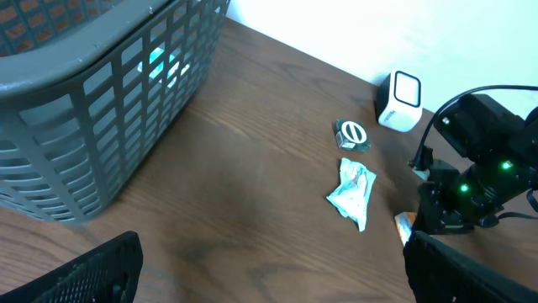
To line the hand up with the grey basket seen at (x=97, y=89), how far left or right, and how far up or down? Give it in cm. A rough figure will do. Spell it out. left eleven centimetres / up three centimetres
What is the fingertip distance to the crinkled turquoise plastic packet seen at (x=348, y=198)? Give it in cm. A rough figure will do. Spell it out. thirty-seven centimetres
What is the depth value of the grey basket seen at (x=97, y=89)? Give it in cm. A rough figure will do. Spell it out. eighteen centimetres
